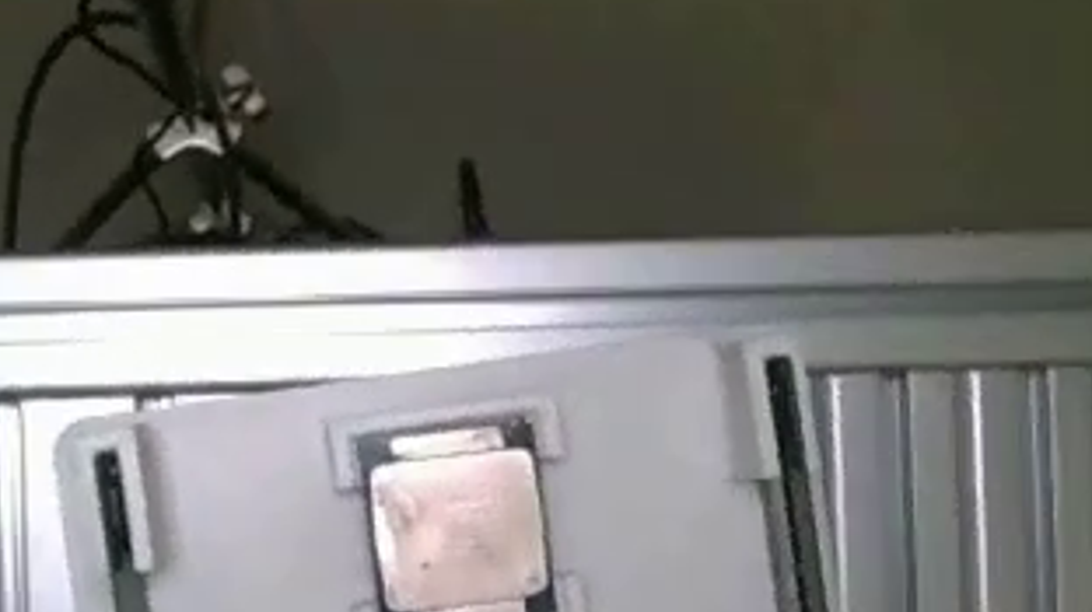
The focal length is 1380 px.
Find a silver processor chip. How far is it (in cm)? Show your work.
Pixel: (460, 529)
Edges: (372, 538), (542, 520)
Size in pixels = √((542 − 372)² + (538 − 520)²) = 171 px
Physical size ≈ 4.3 cm
Depth = focal length × physical size / size in pixels = 1380 × 4.3 / 171 = 34.7 cm
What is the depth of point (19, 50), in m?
1.219
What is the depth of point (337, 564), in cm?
35.6
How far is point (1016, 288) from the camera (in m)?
0.380
